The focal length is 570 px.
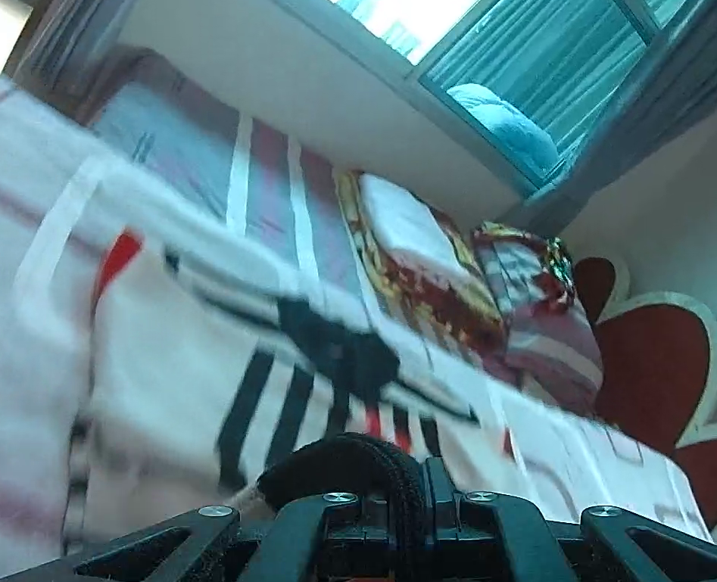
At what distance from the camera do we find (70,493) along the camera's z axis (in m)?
0.248

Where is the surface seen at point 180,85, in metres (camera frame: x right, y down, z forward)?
(-0.554, -0.637, 1.604)

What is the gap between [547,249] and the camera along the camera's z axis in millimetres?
2064

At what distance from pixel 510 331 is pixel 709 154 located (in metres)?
1.347

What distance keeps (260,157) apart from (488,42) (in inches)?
68.30

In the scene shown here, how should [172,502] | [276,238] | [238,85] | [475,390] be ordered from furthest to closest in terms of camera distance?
[238,85] → [276,238] → [475,390] → [172,502]

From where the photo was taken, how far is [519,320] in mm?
1787

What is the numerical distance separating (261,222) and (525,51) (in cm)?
220.1

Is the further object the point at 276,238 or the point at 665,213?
the point at 665,213

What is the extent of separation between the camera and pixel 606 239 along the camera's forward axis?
2374 mm

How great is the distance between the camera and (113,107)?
1.210m

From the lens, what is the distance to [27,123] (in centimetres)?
41.4

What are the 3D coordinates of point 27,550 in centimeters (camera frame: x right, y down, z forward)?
(-15.7, 11.5, 20.9)

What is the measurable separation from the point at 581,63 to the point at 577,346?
184.0 centimetres

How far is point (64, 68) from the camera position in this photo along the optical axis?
1.459 m

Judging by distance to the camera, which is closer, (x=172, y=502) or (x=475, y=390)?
(x=172, y=502)

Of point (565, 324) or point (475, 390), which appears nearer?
point (475, 390)

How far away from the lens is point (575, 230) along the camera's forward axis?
7.703 feet

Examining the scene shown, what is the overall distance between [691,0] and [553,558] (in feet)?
8.062

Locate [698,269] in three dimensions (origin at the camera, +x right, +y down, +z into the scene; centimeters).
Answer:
(134.8, -10.8, 196.7)

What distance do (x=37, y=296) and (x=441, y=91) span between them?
195.2cm

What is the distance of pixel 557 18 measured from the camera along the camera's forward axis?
268.2 centimetres

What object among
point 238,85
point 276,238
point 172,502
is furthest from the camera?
point 238,85
